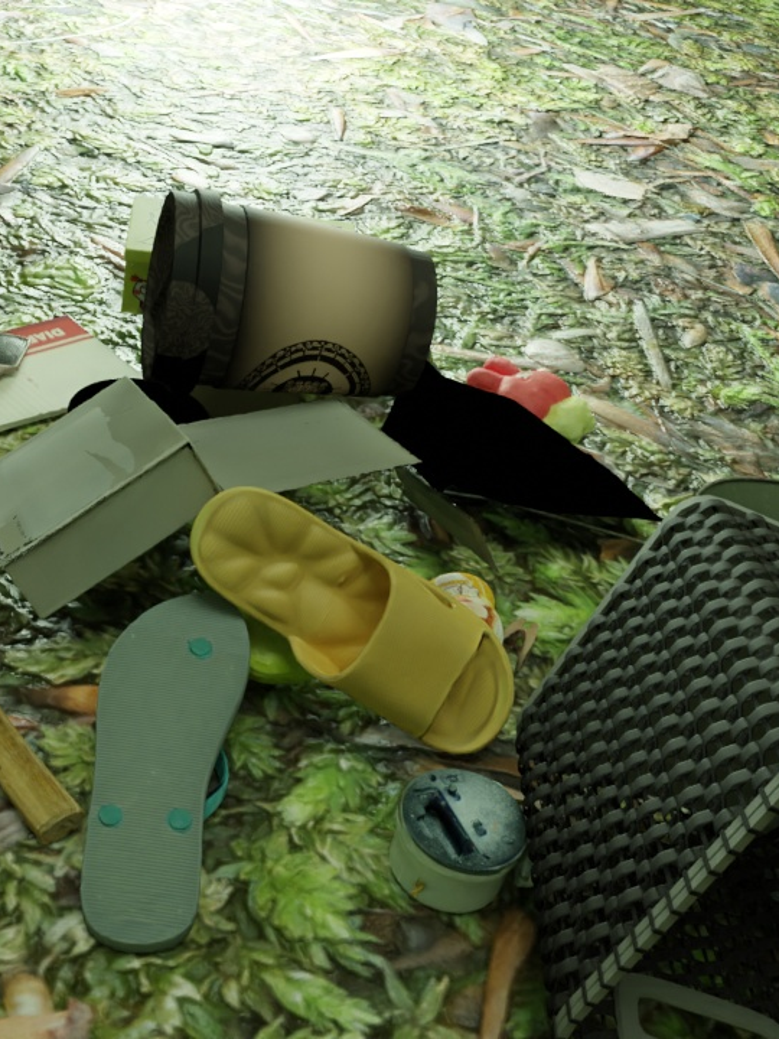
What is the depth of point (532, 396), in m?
1.30
